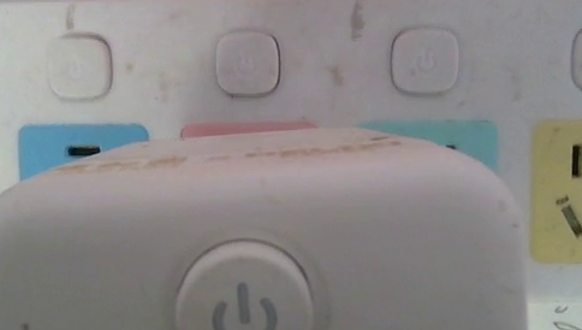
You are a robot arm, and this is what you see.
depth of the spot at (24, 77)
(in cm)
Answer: Roughly 12.4 centimeters
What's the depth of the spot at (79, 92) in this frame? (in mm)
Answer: Roughly 123 millimeters
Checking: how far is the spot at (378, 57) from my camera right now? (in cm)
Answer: Roughly 12.3 centimeters
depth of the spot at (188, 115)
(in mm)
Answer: Roughly 124 millimeters
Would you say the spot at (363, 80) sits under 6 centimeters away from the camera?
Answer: No
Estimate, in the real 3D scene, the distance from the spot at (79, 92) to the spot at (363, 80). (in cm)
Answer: Roughly 6.9 centimeters
